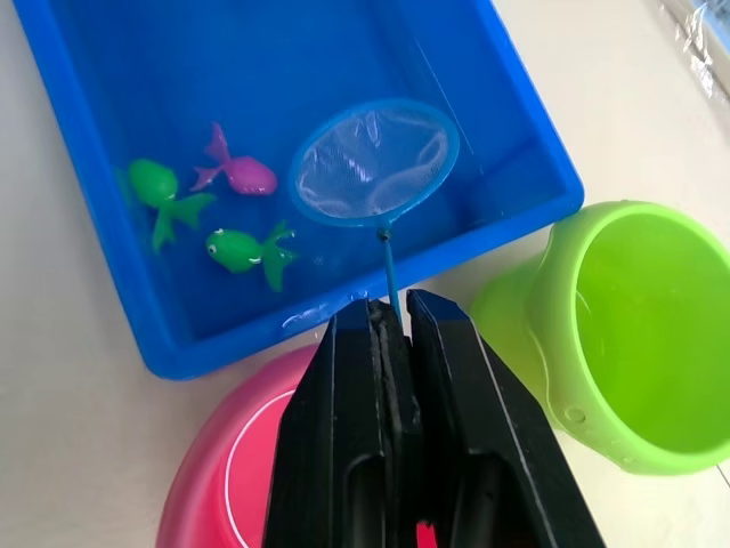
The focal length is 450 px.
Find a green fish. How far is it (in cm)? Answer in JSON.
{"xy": [234, 250], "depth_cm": 19.8}
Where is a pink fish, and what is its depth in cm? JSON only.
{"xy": [249, 177], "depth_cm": 21.1}
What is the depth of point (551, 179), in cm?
21.0
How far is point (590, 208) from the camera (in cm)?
19.7
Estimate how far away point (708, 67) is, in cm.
36.4
